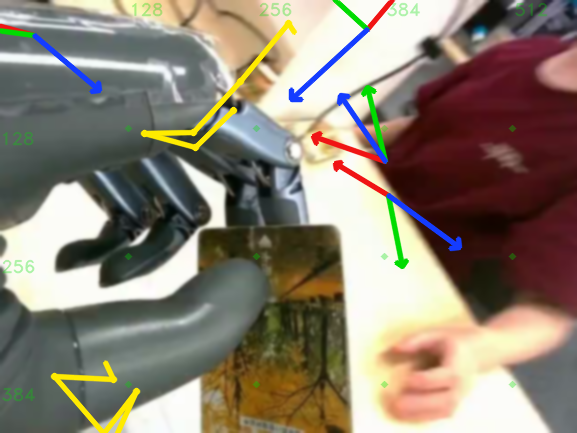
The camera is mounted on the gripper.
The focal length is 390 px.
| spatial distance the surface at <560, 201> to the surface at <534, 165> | 5.7cm |
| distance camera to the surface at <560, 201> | 52.1cm |
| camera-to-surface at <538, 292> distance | 48.9cm |
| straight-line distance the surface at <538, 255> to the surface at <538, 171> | 11.9cm |
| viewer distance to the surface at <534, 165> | 54.4cm |
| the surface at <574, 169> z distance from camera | 51.9cm |
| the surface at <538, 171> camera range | 54.3cm |
